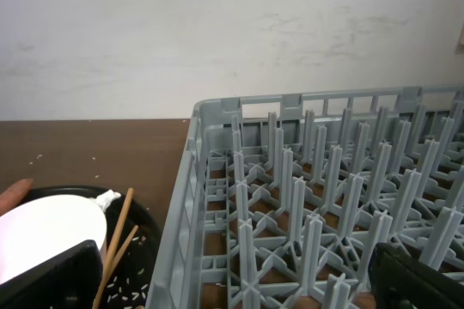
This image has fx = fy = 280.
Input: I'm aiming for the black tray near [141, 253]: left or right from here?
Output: Left
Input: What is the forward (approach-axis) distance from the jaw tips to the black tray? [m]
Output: 0.162 meters
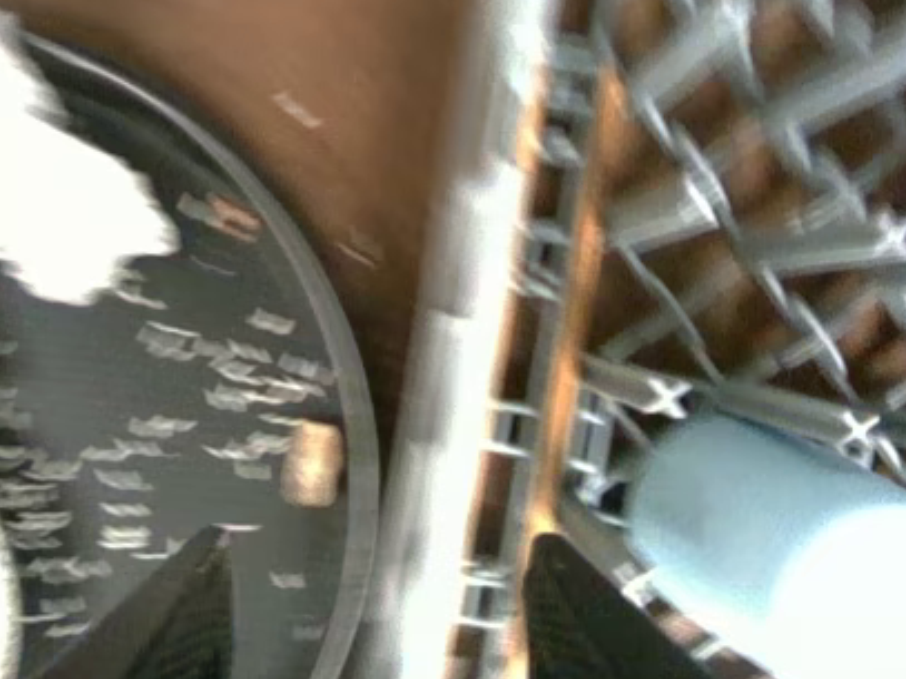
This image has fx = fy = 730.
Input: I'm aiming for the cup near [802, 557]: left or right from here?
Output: Right
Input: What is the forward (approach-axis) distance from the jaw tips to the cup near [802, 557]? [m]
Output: 0.067 meters
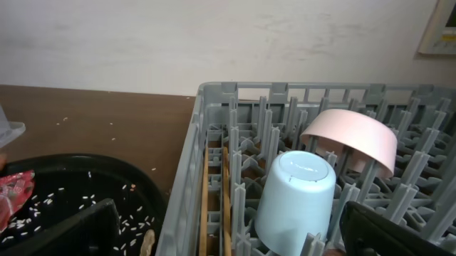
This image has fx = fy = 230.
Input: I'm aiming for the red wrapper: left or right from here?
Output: Left
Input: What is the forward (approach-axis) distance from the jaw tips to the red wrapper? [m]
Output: 0.191 meters
